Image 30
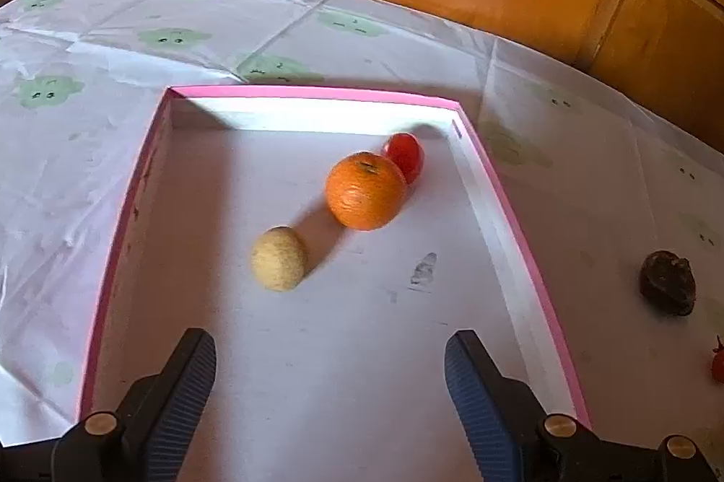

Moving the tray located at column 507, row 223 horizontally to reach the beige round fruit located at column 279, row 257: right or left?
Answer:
left
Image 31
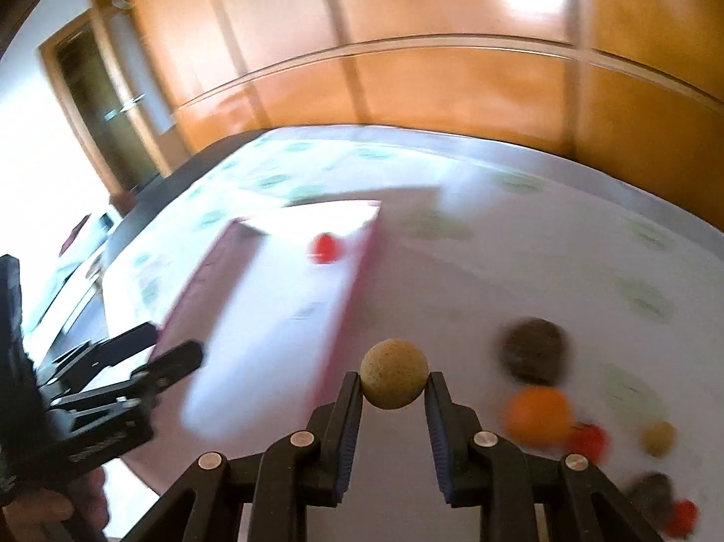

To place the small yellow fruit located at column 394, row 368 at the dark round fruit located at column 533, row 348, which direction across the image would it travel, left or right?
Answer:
right
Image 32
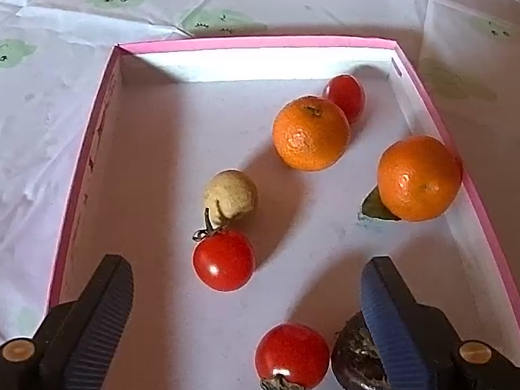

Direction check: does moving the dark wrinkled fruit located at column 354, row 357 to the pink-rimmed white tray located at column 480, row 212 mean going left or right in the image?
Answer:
right
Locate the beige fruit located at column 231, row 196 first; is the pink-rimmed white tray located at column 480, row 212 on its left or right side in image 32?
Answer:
right
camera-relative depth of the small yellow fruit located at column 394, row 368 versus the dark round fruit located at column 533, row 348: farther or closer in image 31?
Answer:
closer
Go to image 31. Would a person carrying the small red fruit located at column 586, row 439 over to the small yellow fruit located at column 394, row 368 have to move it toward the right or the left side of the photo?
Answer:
left
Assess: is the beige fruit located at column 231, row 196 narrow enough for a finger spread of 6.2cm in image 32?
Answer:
yes
